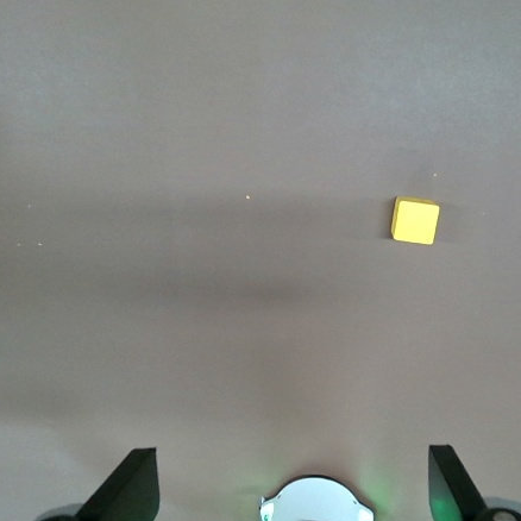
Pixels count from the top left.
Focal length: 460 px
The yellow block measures 52 mm across.
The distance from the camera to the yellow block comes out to 562 mm.
